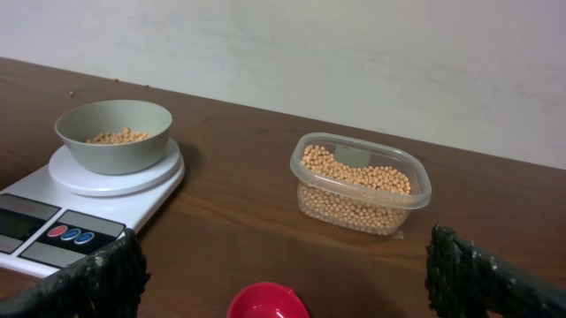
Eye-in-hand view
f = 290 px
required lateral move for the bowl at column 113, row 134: Left.
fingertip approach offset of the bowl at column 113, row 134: 26.9 centimeters.
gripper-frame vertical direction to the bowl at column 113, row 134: Down.
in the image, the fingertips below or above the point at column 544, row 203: Below.
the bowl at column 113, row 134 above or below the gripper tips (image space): Above.
